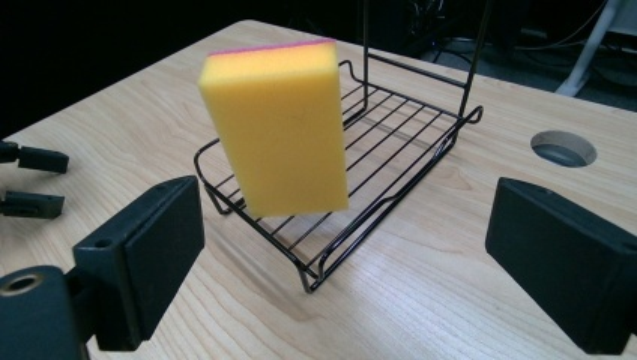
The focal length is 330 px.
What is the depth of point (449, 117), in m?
0.339
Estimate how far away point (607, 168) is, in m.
0.269
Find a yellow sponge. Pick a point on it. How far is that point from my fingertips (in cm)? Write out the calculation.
Where the fingertips would meet: pixel (343, 198), depth ≈ 11.2 cm
Yellow sponge: pixel (268, 86), depth ≈ 15.8 cm
Forward = object depth - fingertip depth = 15.8 - 11.2 = 4.6 cm
Right of the fingertips ≈ -3.3 cm
Down from the fingertips ≈ -5.2 cm
Straight-line distance = √(forward² + right² + down²) = √(4.6² + (-3.3)² + (-5.2)²) = 7.7 cm
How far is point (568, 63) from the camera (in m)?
1.511
